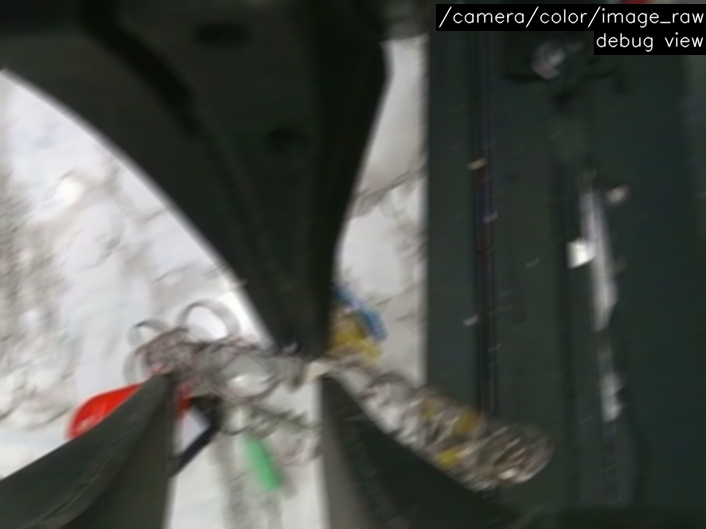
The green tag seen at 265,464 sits 37.4 cm from the camera.
